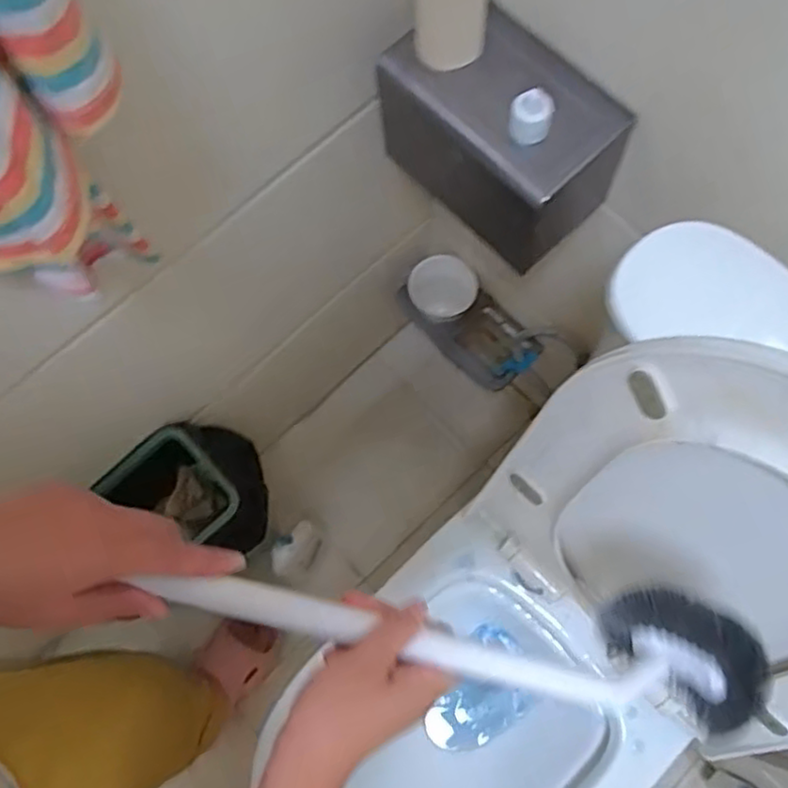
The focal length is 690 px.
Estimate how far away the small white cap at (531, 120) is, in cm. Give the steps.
Edges: (533, 87), (533, 146)
Physical span: about 4.7 cm
Span in the image = 146 - 87 = 59 px
Depth = focal length * physical span / span in the image = 690 * 4.7 / 59 = 55.0 cm
